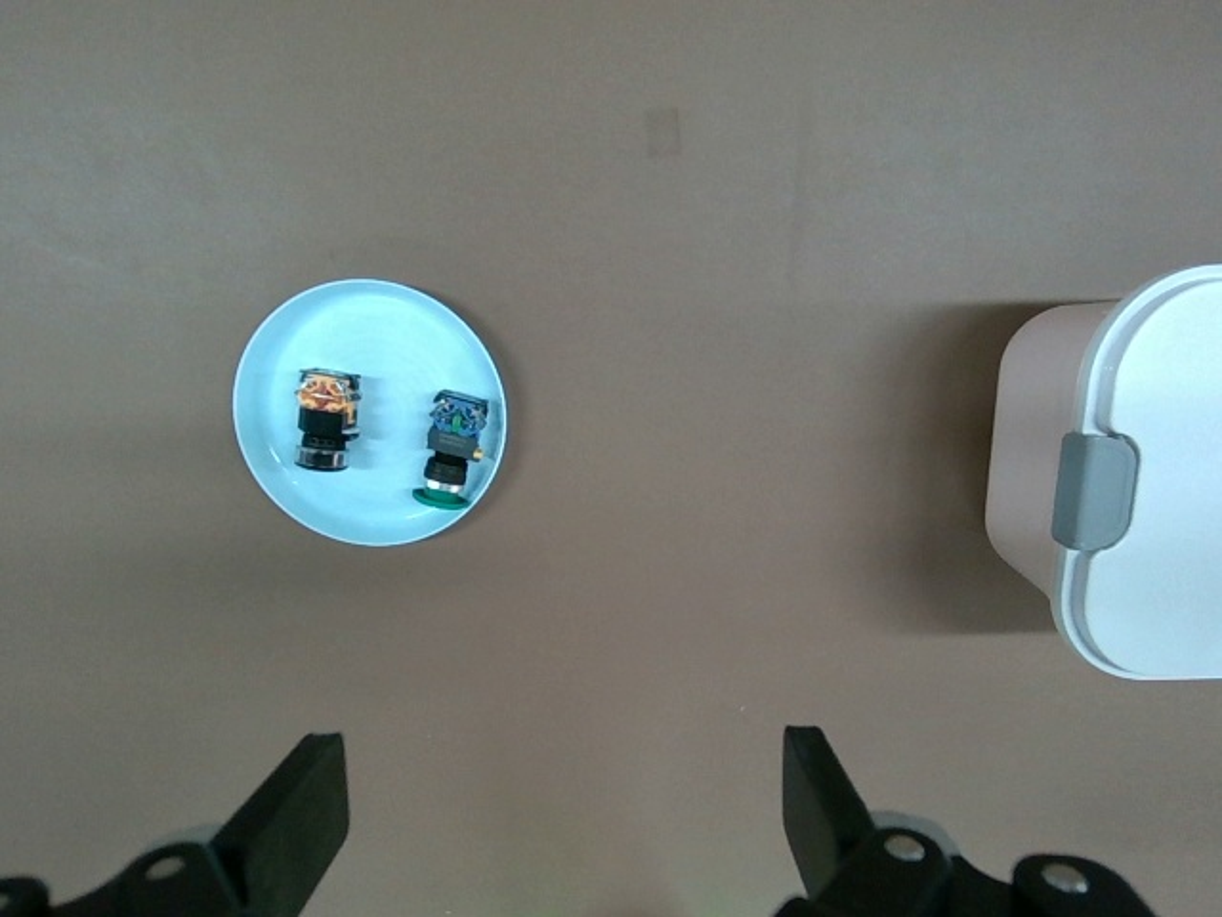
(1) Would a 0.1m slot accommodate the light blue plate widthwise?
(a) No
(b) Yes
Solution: (a)
